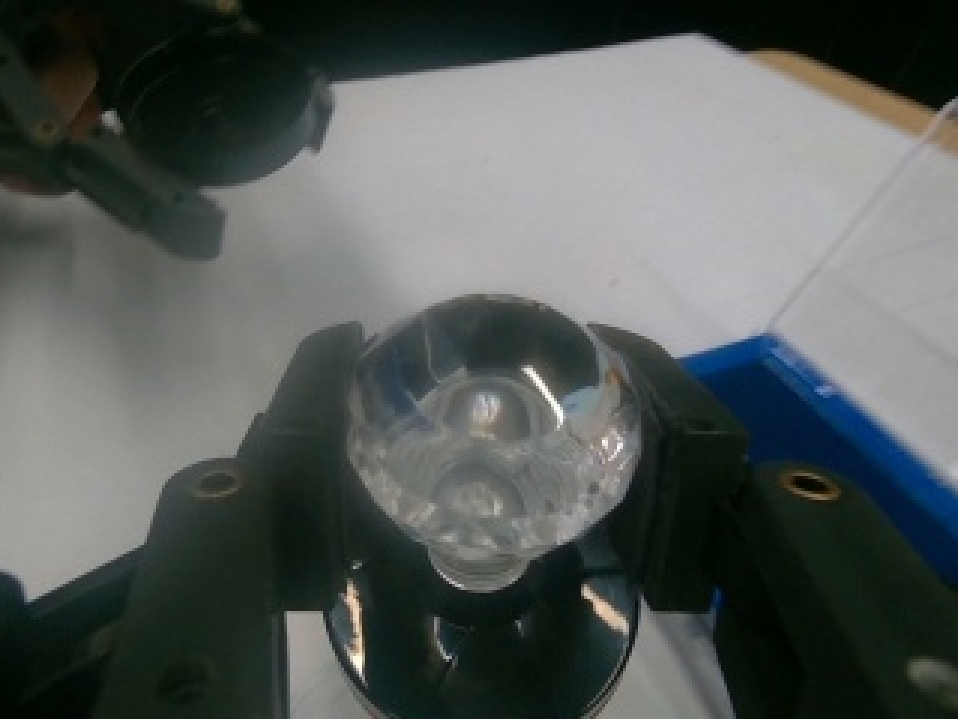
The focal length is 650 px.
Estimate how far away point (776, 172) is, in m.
0.346
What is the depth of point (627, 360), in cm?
9.2
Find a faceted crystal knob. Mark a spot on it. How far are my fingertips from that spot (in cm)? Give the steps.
Where the fingertips would meet: pixel (472, 396), depth ≈ 11.2 cm
Faceted crystal knob: pixel (495, 441), depth ≈ 7.8 cm
Ahead = object depth − fingertip depth = 7.8 − 11.2 = -3.4 cm
Right of the fingertips ≈ 0.0 cm
Down from the fingertips ≈ 0.3 cm
Total distance = √(ahead² + right² + down²) = √((-3.4)² + 0.0² + 0.3²) = 3.4 cm
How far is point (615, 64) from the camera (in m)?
0.455
